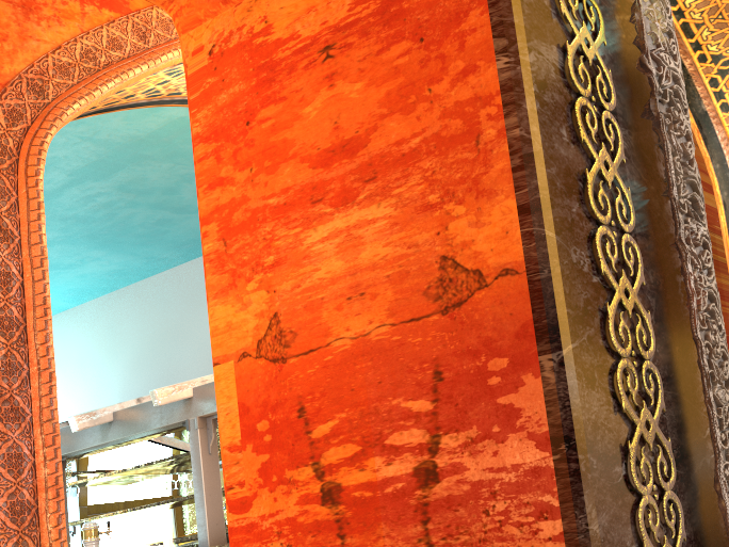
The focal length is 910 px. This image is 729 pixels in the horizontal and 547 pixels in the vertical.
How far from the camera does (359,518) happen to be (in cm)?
229

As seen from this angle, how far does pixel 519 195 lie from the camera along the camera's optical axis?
6.84 ft

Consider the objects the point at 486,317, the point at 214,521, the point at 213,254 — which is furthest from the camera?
the point at 214,521

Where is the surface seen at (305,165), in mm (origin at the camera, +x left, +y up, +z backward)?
(147, 279, -2579)

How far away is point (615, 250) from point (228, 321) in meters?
1.09

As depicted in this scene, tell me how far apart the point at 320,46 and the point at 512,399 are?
113cm

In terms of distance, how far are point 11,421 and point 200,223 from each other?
7.06ft

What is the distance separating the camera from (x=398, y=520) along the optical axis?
221 centimetres

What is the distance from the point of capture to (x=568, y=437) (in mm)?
1925

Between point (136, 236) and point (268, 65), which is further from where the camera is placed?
point (136, 236)

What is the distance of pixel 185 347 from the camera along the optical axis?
1108cm

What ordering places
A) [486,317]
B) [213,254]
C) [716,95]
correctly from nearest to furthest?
[486,317] < [213,254] < [716,95]

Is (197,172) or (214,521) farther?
(214,521)

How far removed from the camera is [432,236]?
88.5 inches

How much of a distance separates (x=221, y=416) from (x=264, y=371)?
207 mm

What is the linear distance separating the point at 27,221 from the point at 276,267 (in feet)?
8.49

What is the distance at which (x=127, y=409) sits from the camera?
902 cm

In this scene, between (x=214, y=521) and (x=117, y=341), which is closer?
(x=214, y=521)

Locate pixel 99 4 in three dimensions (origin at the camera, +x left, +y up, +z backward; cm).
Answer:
(134, 139, -558)

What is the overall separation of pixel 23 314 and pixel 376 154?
2.83 m

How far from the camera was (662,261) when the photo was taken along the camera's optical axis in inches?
97.5

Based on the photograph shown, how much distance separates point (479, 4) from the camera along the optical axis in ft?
7.35

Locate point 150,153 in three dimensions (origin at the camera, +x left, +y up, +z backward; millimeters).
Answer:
(1653, 945, -8308)
